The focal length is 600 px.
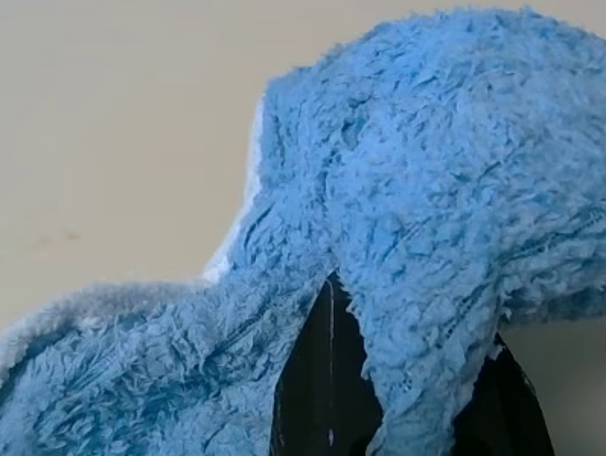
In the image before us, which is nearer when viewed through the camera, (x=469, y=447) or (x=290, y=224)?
(x=469, y=447)

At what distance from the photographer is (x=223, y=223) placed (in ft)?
0.647

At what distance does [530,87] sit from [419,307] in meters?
0.038

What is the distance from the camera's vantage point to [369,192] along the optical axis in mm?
86

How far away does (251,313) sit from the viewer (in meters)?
0.104

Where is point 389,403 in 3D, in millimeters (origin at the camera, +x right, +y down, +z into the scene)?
(11, 22, 76)

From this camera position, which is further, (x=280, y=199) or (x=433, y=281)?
(x=280, y=199)

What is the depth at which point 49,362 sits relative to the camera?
103 mm

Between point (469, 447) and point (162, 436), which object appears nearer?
point (469, 447)

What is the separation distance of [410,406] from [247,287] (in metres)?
0.041

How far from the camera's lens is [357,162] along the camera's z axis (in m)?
0.091

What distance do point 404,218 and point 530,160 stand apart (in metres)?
0.019

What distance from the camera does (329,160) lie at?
97 mm

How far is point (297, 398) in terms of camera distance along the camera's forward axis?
0.269 feet

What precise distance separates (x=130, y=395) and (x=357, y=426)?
0.045 meters

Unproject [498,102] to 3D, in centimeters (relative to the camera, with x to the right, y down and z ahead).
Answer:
(2.8, -1.8, 8.5)

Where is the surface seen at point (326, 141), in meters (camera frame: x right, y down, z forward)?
(0.004, -0.014, 0.099)

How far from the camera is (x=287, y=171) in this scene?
109 mm

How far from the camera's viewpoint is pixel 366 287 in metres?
0.083

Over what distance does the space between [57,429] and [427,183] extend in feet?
0.241

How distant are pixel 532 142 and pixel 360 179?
0.025 metres
